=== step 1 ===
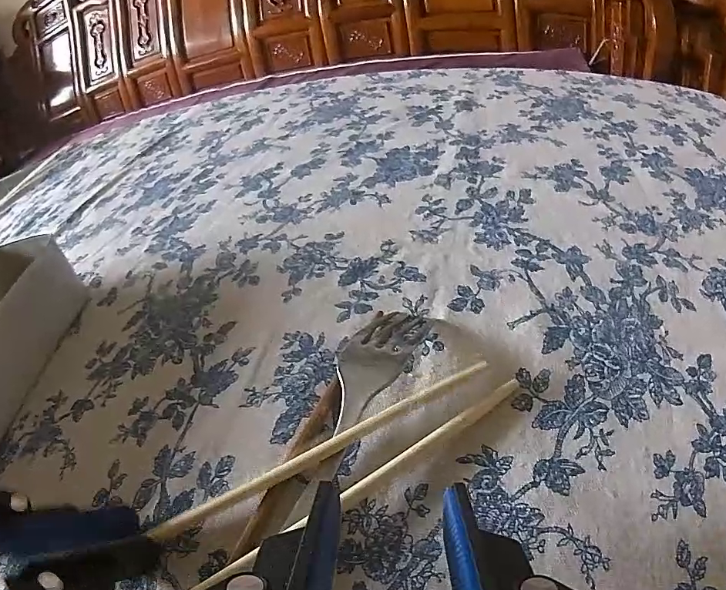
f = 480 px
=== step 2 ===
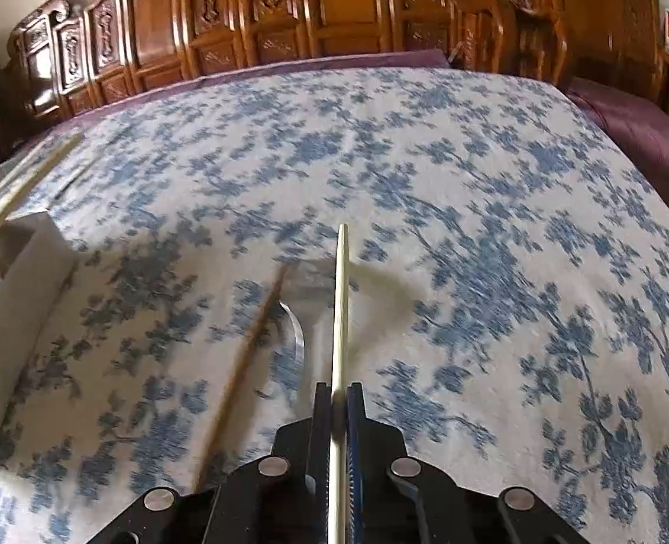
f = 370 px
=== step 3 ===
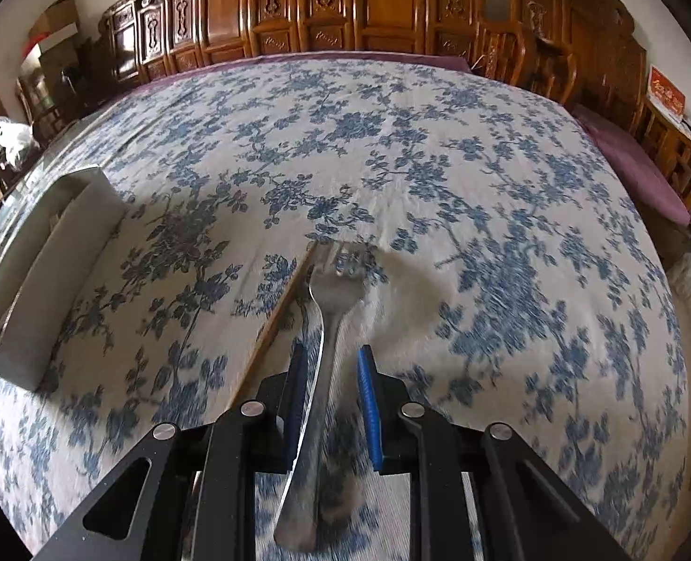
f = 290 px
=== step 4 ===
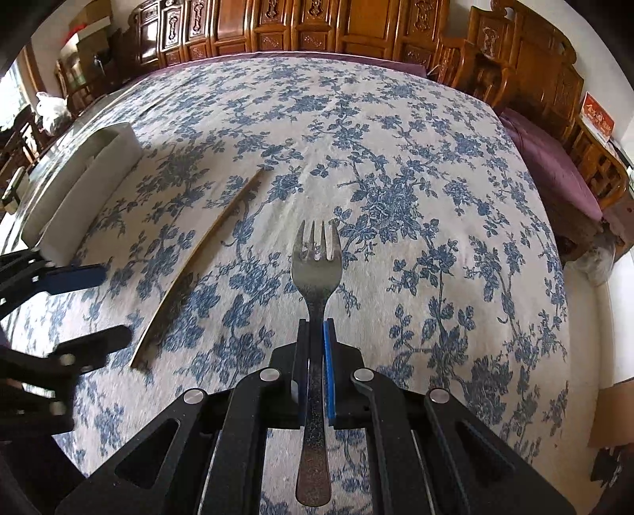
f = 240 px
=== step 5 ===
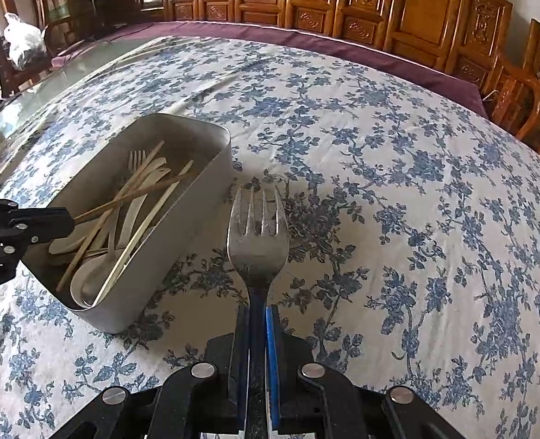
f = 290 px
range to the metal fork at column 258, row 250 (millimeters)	122
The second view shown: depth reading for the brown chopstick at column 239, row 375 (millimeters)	176
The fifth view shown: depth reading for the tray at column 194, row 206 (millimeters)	229
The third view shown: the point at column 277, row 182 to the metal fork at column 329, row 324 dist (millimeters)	126
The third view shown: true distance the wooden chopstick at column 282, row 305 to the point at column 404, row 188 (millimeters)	125
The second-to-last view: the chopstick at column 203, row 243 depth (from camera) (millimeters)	181
